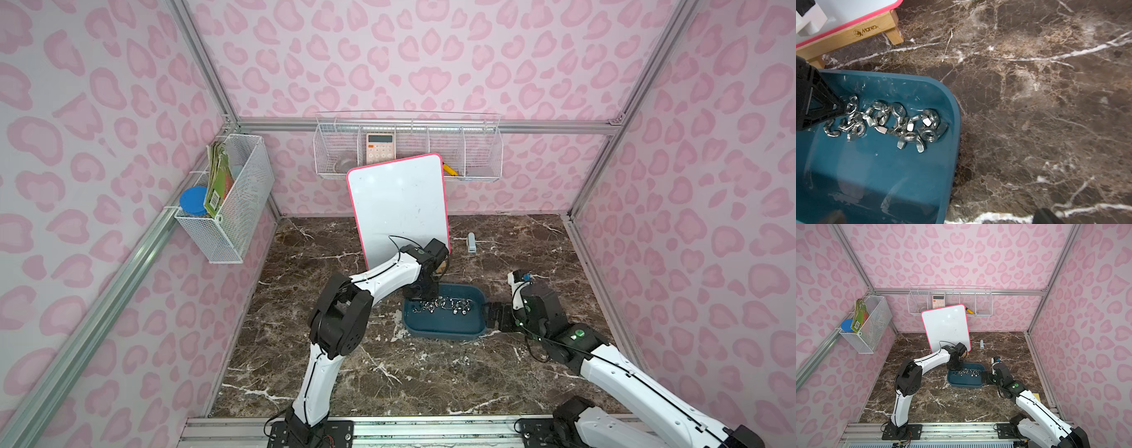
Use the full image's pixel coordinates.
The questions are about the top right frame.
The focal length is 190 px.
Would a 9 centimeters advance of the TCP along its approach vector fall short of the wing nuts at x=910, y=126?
yes
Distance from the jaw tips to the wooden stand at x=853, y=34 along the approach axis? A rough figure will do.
Projected onto the approach axis, the distance from the fingertips to the wooden stand at x=853, y=34 comes to 23 centimeters.
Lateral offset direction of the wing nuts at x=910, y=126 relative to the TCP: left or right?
Compared with the jaws, the wing nuts at x=910, y=126 is off to the left.
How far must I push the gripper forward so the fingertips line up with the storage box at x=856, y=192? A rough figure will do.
Measured along the approach axis, the fingertips are short of the storage box at x=856, y=192 by 12 centimeters.
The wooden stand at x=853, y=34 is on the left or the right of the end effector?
For alignment with the wooden stand at x=853, y=34, the direction of travel is left.
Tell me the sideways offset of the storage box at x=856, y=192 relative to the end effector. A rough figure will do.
The TCP must translate sideways to align with the storage box at x=856, y=192, by 11 centimeters left.
